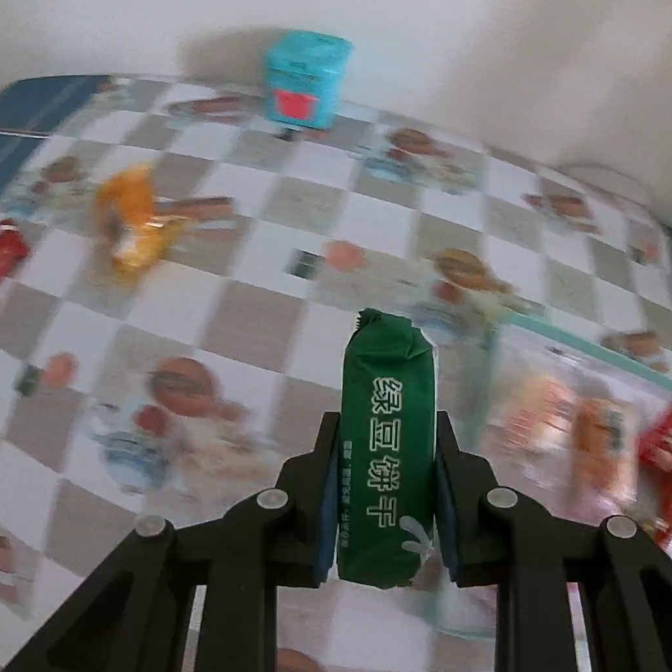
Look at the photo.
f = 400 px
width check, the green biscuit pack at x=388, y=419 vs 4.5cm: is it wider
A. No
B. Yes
A. No
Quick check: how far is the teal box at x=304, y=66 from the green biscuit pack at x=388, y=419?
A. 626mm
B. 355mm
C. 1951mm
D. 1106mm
B. 355mm
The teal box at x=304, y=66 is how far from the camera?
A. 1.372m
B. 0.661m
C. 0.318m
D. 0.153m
C. 0.318m
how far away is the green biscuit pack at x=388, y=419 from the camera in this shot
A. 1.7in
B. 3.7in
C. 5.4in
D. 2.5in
B. 3.7in
